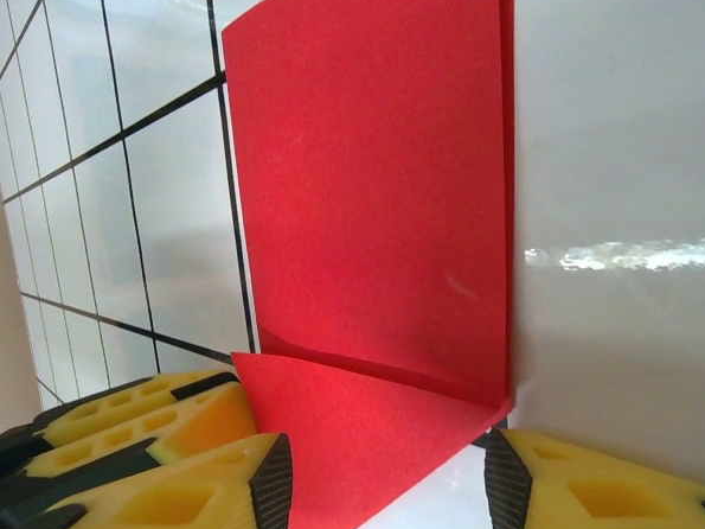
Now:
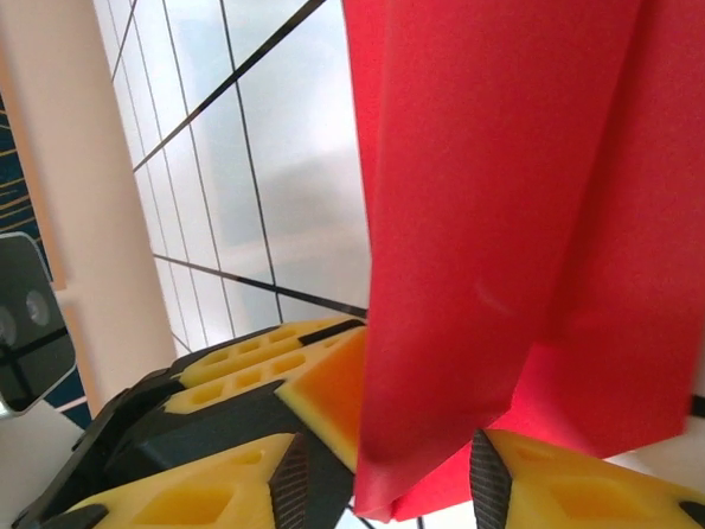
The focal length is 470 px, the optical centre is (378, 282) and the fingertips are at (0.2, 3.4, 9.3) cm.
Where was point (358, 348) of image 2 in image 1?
[229, 404]
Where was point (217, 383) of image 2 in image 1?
[85, 443]
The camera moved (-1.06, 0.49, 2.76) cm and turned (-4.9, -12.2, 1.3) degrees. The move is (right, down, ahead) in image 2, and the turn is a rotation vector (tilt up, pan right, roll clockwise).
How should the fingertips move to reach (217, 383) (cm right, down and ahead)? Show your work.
In image 1: (85, 443)
Lens distortion: small
With the camera's turn undone = (85, 443) rotated by (4.9, 12.2, -1.3) degrees = (217, 391)
Disparity in y = 391 - 383 = 8 px, too small to triangulate
Depth by eye ≈ 13.6 cm
Right of the camera = (x - centre x) * depth / focal length = (217 - 378) * 13.6 / 470 = -4.7 cm
Down from the camera = (y - centre y) * depth / focal length = (383 - 282) * 13.6 / 470 = 2.9 cm
Offset = (right, down, depth) - fingertips = (-4.7, 2.9, 13.6) - (0.2, 3.4, 9.3) = (-4.9, -0.5, 4.3) cm
Between the fingers? no
